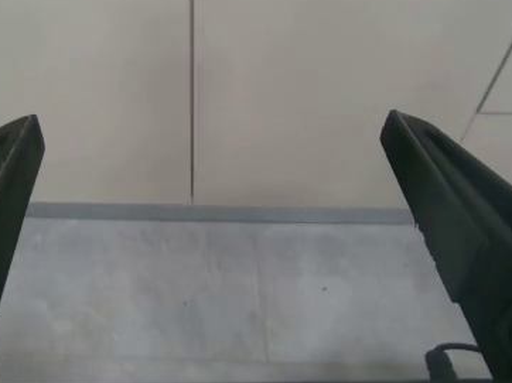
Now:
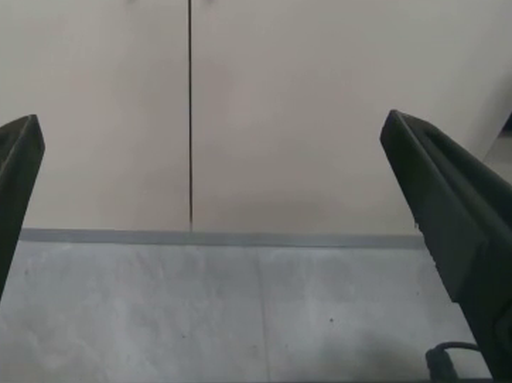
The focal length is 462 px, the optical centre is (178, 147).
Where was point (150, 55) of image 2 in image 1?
[155, 32]
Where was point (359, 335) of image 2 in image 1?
[351, 303]
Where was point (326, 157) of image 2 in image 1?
[318, 131]
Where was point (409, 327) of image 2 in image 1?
[398, 295]
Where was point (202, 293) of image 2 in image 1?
[203, 265]
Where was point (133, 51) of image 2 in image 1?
[140, 28]
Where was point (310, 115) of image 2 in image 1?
[303, 89]
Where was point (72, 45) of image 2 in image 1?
[84, 22]
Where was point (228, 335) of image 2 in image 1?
[227, 303]
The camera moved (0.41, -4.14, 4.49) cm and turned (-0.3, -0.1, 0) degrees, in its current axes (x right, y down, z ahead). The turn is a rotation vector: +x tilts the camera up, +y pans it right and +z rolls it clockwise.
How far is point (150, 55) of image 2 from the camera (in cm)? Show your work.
Match in image 1: (155, 32)
Lens distortion: small
With the camera's turn undone = (155, 32) rotated by (0.3, 0.1, 0) degrees = (156, 29)
Disparity in y = 29 - 55 = -26 px
Pixels from centre = 29 - 147 = -118 px
Depth = (focal length * move down - pixels from centre * move ahead) / disparity = (462 * (-4.14) - (-118) * 4.49) / (-26) = (-1912.68 - (-529.82)) / (-26) = -1382.86 / (-26) = 53.2 cm
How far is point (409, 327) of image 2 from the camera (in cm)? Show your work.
Match in image 1: (398, 295)
Lens distortion: small
With the camera's turn undone = (398, 295) rotated by (0.3, 0.1, 0) degrees = (399, 292)
Disparity in y = 292 - 327 = -35 px
Pixels from centre = 292 - 147 = 145 px
Depth = (focal length * move down - pixels from centre * move ahead) / disparity = (462 * (-4.14) - 145 * 4.49) / (-35) = (-1912.68 - 651.05) / (-35) = -2563.73 / (-35) = 73.2 cm
